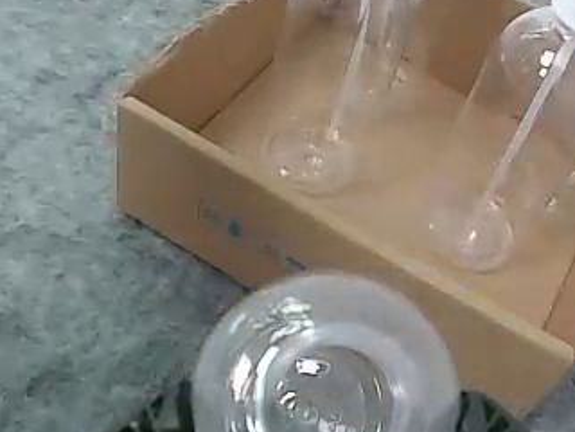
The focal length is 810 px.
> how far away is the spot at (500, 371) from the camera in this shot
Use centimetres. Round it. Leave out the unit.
24
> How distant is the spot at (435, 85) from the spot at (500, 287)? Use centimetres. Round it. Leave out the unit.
11
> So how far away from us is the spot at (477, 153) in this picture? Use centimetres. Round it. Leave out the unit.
29
